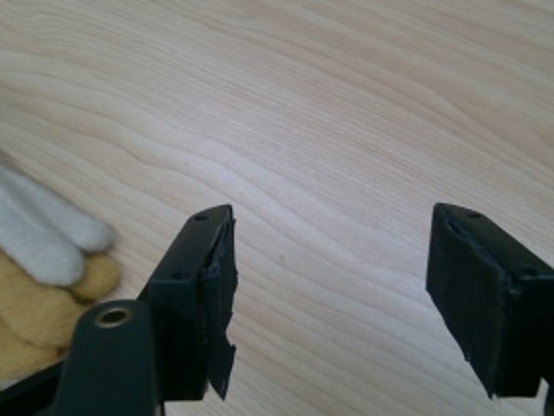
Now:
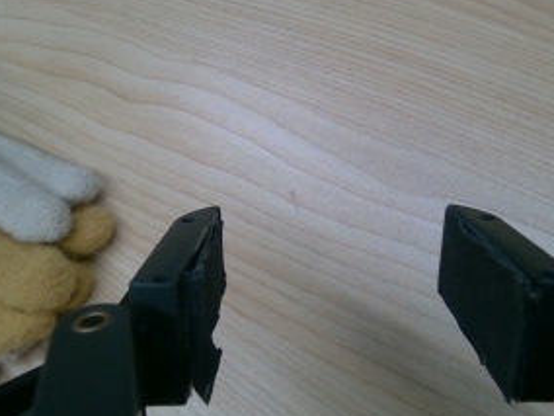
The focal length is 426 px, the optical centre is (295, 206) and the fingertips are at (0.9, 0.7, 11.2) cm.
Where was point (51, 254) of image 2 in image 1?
[63, 298]
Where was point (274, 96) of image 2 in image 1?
[270, 173]
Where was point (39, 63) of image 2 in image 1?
[65, 120]
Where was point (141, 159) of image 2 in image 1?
[154, 216]
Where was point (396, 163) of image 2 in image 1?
[366, 239]
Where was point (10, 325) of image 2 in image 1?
[21, 354]
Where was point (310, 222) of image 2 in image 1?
[294, 282]
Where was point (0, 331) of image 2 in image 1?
[12, 358]
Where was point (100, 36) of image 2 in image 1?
[121, 101]
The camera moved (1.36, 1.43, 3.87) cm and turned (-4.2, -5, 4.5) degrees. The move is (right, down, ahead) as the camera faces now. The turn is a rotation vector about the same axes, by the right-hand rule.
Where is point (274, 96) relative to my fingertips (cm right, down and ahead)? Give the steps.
In image 1: (270, 173)
Lens distortion: small
Without the rotation = (270, 173) rotated by (4.2, 5, -4.5) degrees = (303, 142)
Shift in y = 142 - 96 = 46 px
Pixels from centre = 142 - 206 = -64 px
Depth = (focal length * move down - pixels from centre * move ahead) / shift = (426 * 1.43 - (-64) * 3.87) / 46 = (609.18 - (-247.68)) / 46 = 856.86 / 46 = 18.6 cm
Right of the camera = (x - centre x) * depth / focal length = (274 - 295) * 18.6 / 426 = -0.9 cm
Down from the camera = (y - centre y) * depth / focal length = (96 - 206) * 18.6 / 426 = -4.8 cm
From the fingertips = (right, down, depth) - fingertips = (-0.9, -4.8, 18.6) - (0.9, 0.7, 11.2) = (-1.8, -5.5, 7.4) cm
Between the fingers? no
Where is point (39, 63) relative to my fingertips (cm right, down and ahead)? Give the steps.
In image 1: (65, 120)
Lens distortion: small
Without the rotation = (65, 120) rotated by (4.2, 5, -4.5) degrees = (101, 108)
Shift in x = 101 - 39 = 62 px
Pixels from centre = 101 - 295 = -194 px
Depth = (focal length * move right - pixels from centre * move ahead) / shift = (426 * 1.36 - (-194) * 3.87) / 62 = (579.36 - (-750.78)) / 62 = 1330.14 / 62 = 21.5 cm
Right of the camera ~ -13.1 cm
Down from the camera ~ -7.3 cm
From the fingertips = (right, down, depth) - fingertips = (-13.1, -7.3, 21.5) - (0.9, 0.7, 11.2) = (-14.0, -8.0, 10.3) cm
Between the fingers? no
